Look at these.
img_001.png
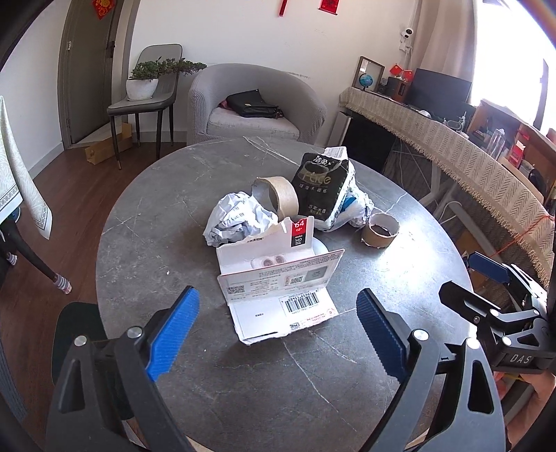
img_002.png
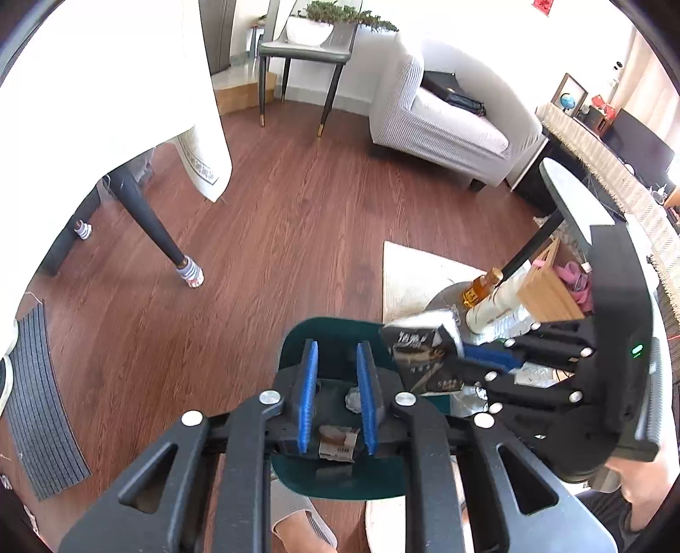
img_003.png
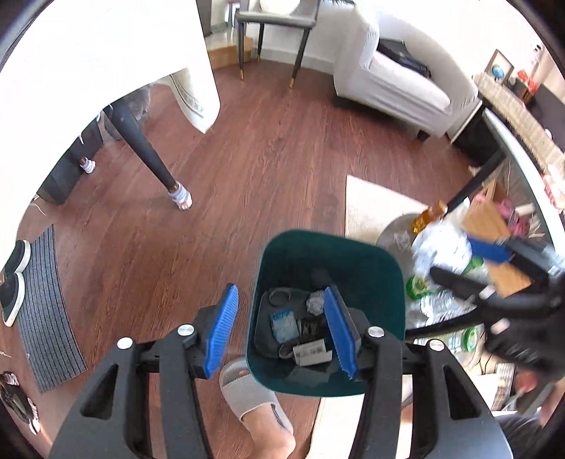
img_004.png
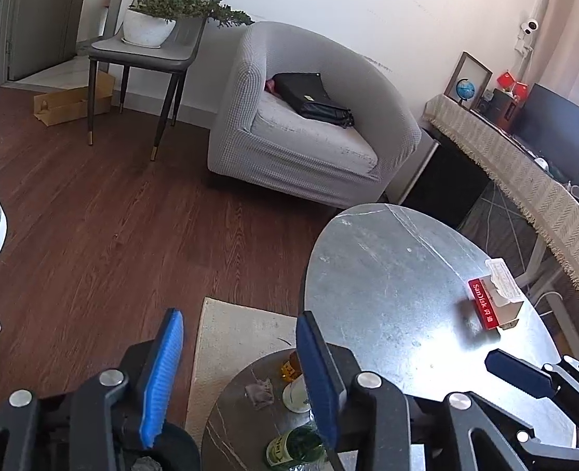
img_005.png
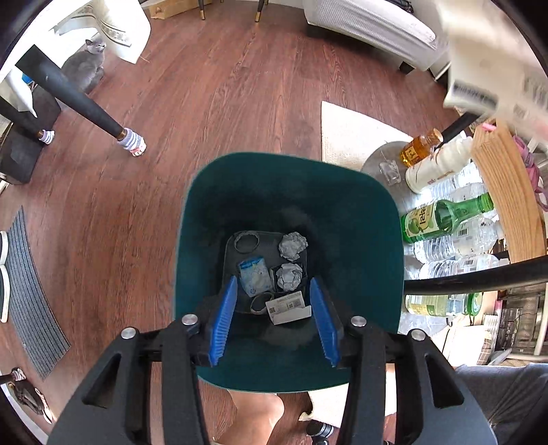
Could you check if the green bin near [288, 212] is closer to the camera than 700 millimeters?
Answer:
Yes.
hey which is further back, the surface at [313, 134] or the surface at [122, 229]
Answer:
The surface at [313, 134].
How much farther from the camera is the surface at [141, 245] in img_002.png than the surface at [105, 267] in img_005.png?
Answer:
231 millimeters.
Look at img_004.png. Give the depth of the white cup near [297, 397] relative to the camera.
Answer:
530 millimeters.
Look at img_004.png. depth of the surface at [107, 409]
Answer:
60 millimeters.
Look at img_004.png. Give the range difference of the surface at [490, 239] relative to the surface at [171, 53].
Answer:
507 millimeters.
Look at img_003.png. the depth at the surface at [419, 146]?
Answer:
1007 millimeters.
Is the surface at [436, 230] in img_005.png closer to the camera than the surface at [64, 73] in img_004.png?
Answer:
Yes.
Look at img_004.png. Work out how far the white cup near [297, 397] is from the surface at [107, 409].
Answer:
537 millimeters.
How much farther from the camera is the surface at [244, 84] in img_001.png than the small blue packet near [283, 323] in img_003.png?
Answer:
717 millimeters.
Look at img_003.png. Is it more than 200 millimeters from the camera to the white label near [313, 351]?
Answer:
Yes.
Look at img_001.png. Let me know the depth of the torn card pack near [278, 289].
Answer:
139 millimeters.
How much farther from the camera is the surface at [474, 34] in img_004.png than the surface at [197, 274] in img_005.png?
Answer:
1090 millimeters.
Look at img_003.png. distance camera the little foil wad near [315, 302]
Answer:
513 millimeters.
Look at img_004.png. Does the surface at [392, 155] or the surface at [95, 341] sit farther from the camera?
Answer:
The surface at [392, 155].
